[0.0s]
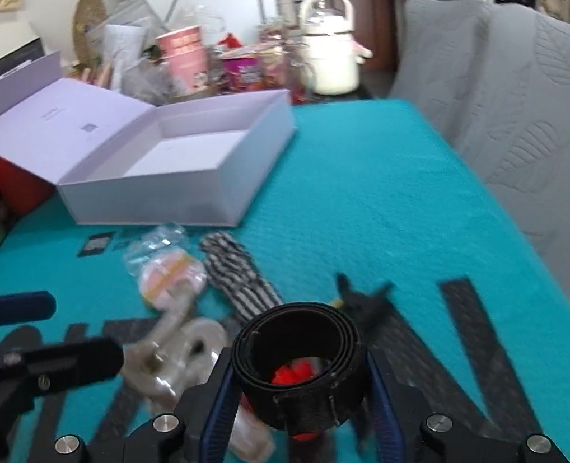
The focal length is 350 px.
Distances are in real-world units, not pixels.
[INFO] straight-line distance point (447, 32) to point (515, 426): 0.838 metres
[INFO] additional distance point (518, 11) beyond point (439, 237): 0.090 metres
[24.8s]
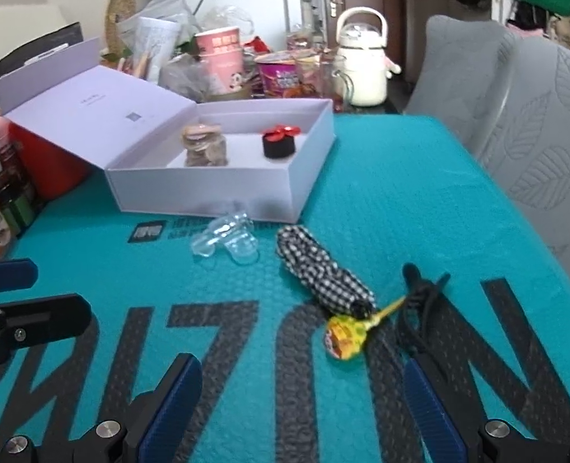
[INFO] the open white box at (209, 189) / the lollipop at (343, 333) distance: 0.203 metres
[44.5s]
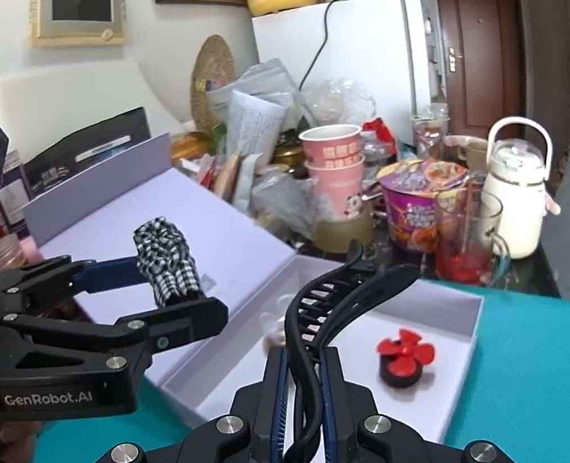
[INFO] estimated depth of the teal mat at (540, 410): 0.210 metres
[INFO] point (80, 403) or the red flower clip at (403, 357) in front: point (80, 403)
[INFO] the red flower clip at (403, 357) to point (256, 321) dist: 0.160 metres
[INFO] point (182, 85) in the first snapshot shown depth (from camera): 0.583 metres
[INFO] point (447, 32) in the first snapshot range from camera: 0.663 metres
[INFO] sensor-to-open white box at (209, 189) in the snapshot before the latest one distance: 0.333 metres
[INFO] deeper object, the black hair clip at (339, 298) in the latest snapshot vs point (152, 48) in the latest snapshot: point (152, 48) in the latest snapshot
